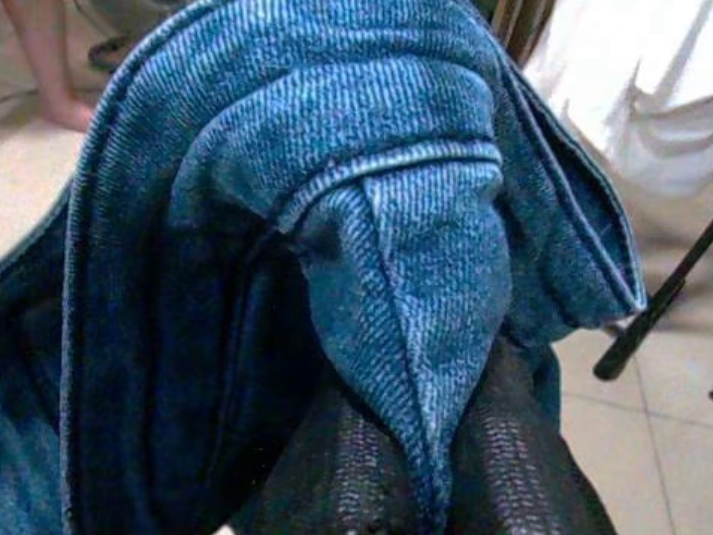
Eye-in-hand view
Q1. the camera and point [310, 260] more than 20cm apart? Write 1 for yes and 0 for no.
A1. 0

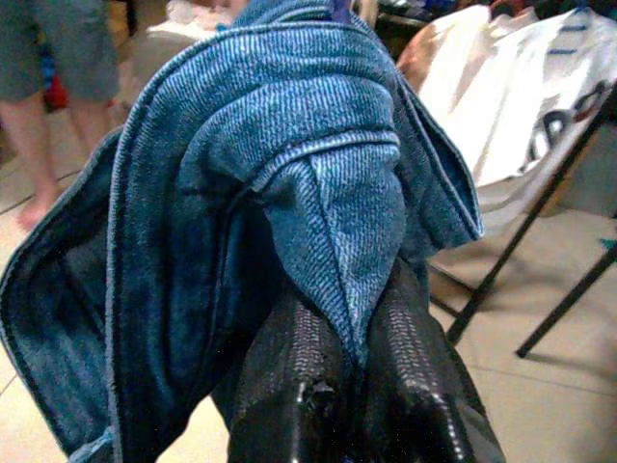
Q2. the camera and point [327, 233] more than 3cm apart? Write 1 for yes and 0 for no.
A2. 1

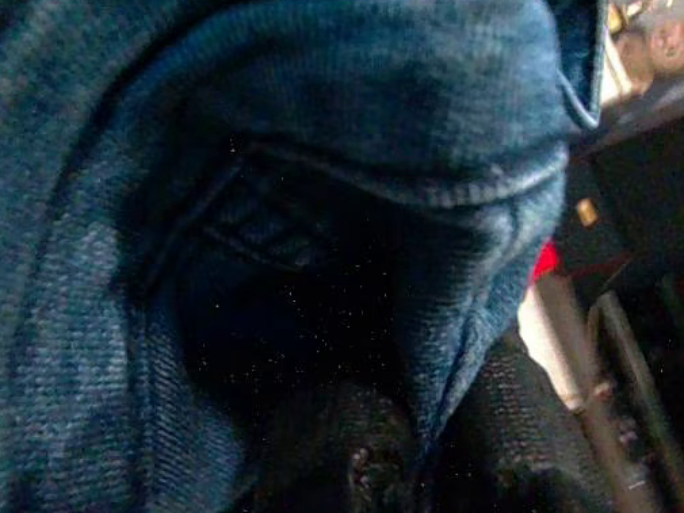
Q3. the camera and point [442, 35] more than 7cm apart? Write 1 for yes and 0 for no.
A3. 0

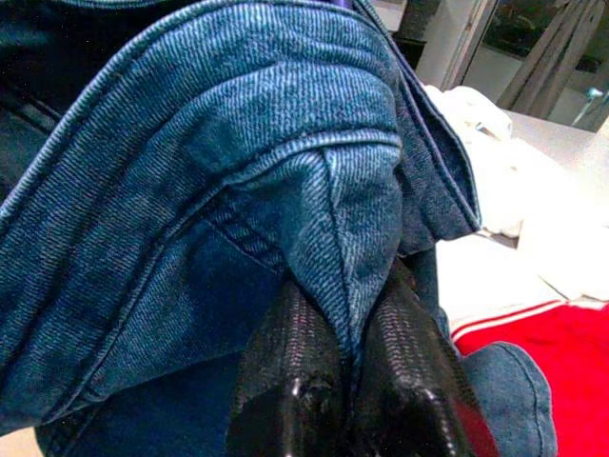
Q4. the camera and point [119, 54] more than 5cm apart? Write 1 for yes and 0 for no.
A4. 1

